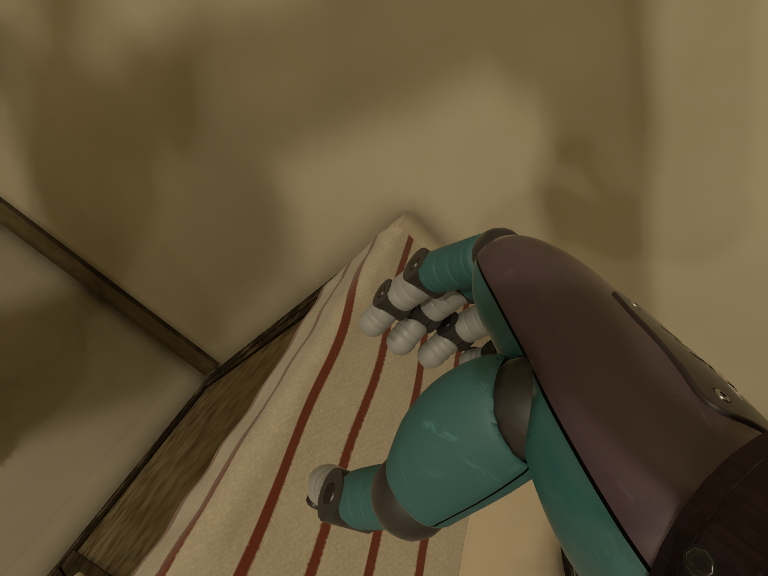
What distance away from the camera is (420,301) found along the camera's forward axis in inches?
7.55

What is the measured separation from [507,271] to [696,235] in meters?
0.423

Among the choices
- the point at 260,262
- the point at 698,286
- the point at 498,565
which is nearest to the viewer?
the point at 498,565

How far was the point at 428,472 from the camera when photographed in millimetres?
103

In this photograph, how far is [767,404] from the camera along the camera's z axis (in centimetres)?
54.1

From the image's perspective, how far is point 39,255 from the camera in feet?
3.473

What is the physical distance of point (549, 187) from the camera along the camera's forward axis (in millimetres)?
466

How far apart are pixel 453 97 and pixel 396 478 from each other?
40.9 cm

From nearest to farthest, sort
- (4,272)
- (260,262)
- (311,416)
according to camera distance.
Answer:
1. (311,416)
2. (260,262)
3. (4,272)

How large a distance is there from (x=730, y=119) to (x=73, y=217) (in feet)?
3.442

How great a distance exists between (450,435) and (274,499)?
29.0 cm

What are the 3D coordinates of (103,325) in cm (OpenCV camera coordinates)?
(-66.8, 8.9, 108.1)

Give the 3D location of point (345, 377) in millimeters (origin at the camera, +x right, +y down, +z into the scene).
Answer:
(-35, 82, 416)

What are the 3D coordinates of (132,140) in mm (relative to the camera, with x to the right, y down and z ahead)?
(-374, -220, 676)

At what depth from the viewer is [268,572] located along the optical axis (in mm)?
320

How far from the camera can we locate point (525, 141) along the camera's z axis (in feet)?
1.455

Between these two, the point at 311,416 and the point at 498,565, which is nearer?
the point at 311,416

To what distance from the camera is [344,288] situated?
0.483 metres

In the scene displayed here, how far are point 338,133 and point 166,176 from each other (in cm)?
33.5

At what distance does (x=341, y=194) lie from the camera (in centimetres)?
58.4

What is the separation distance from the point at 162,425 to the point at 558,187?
1.025 metres

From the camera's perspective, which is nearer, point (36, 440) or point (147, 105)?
point (147, 105)
